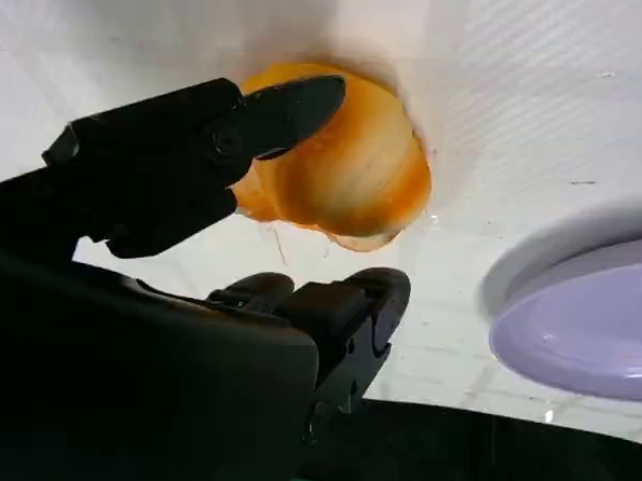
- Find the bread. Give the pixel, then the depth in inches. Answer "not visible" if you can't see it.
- column 342, row 166, 6 inches
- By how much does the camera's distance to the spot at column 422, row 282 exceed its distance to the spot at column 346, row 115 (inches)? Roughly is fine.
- The spot at column 422, row 282 is more remote from the camera than the spot at column 346, row 115 by 4 inches.
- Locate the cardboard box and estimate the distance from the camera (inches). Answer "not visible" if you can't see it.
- not visible
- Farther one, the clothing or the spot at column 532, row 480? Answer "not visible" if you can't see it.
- not visible
